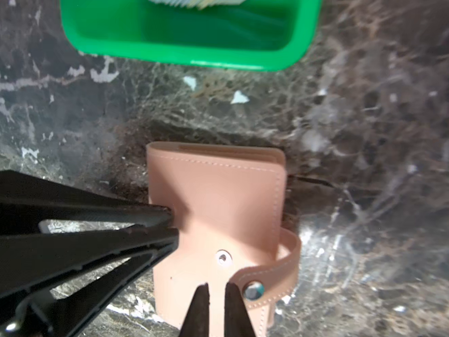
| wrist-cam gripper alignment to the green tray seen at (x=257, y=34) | 2.2 cm to the right / 9.0 cm up |
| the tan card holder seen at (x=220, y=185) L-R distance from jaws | 0.4 cm to the right |
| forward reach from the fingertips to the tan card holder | 3.6 cm |
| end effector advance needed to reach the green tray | 6.1 cm |
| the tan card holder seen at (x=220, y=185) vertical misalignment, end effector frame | 2.8 cm up |
